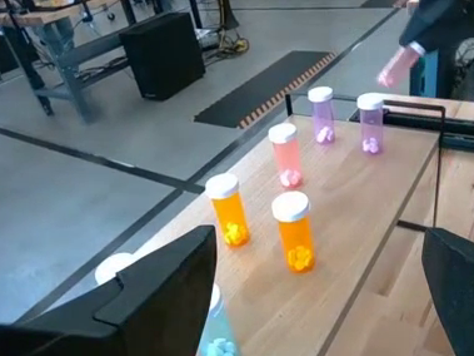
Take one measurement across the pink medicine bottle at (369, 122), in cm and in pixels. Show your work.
Actual size: about 6.5 cm
Endpoints: (369, 93), (370, 153)
Size in pixels = sqrt((370 - 369)^2 + (153 - 93)^2) = 60 px
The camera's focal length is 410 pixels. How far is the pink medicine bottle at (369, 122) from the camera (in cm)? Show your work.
Distance from the camera = focal length * actual size / size in pixels = 410 * 6.5 / 60 = 44.4 cm
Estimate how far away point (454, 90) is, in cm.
236.5
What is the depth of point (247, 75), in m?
3.568
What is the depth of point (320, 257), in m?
0.326
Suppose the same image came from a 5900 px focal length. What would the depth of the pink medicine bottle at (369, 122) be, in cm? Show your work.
Distance from the camera = focal length * actual size / size in pixels = 5900 * 6.5 / 60 = 639.2 cm
